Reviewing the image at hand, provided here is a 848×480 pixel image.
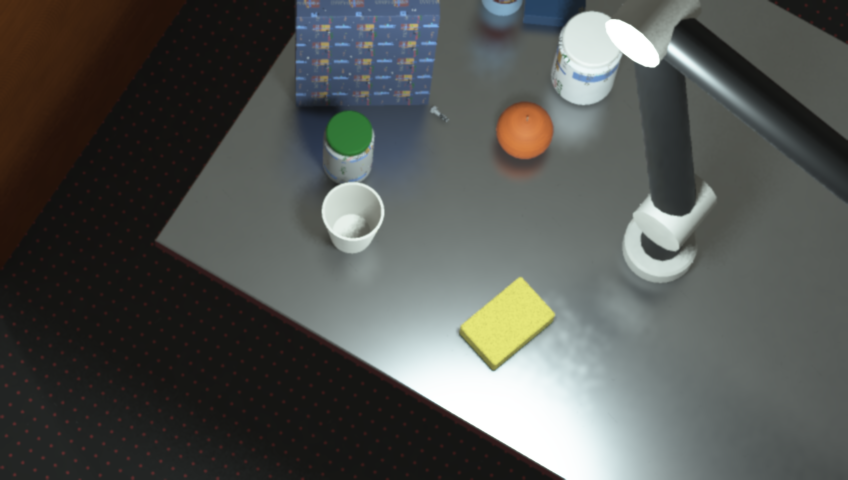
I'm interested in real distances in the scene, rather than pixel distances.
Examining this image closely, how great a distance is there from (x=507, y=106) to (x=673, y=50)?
673mm

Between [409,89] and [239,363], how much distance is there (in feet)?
2.78

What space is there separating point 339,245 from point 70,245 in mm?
918

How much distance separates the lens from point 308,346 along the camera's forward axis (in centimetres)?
435.7

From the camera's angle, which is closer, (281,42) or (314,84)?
(314,84)

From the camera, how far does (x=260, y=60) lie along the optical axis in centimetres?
452.0

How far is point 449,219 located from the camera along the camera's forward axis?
3659 millimetres

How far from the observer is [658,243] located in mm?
3520

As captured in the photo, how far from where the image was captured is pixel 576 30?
361.0 centimetres

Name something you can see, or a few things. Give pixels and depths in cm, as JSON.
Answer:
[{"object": "sponge", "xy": [506, 324], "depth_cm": 357.7}]

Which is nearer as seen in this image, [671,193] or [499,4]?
[671,193]

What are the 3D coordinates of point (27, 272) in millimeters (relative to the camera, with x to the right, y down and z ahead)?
(-654, 54, 4376)

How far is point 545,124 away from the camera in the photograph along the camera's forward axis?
3.64m

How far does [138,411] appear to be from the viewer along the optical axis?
169.58 inches

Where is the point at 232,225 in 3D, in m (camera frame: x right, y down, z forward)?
(-0.263, -0.020, 3.641)

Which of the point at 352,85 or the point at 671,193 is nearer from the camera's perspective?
the point at 671,193

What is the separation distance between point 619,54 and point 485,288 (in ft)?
1.21

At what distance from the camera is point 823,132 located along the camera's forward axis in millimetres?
3072
